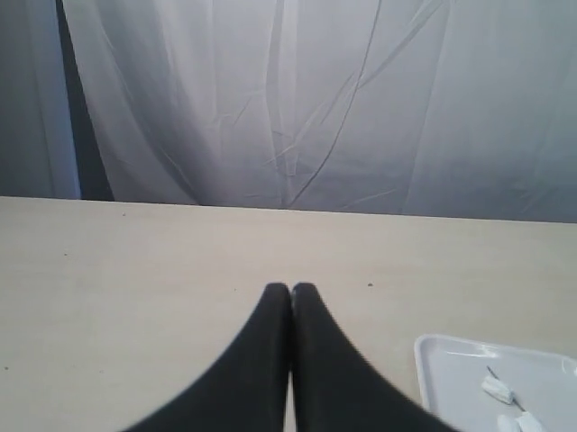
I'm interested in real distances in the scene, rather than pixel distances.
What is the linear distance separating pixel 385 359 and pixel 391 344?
27 millimetres

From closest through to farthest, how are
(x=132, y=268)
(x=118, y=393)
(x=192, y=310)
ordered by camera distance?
1. (x=118, y=393)
2. (x=192, y=310)
3. (x=132, y=268)

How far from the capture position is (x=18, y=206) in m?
0.707

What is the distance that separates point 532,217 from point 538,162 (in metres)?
0.134

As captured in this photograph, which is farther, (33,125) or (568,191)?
(33,125)

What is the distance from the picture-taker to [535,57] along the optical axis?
31.29 inches

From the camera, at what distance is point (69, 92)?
99.3 centimetres

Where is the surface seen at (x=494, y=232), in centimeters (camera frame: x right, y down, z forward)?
(36.0, 6.4, 77.7)

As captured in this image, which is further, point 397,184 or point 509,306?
point 397,184

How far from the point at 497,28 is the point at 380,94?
220 millimetres

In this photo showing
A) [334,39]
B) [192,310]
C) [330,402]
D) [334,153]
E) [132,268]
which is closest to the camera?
[330,402]

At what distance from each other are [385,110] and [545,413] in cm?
56.3

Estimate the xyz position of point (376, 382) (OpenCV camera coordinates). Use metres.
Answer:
(0.014, 0.030, 0.072)

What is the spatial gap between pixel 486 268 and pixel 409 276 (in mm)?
131

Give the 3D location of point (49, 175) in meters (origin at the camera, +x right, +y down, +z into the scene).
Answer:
(-0.581, -0.048, 1.093)

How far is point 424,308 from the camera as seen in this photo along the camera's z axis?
1.885 feet

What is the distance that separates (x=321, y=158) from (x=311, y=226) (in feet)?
0.694

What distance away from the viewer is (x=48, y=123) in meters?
1.032

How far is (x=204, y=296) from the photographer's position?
0.555m

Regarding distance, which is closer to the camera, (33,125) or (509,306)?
(509,306)

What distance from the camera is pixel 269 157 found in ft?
2.954

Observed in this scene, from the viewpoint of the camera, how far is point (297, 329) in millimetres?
92

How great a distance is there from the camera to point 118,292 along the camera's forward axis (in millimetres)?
546
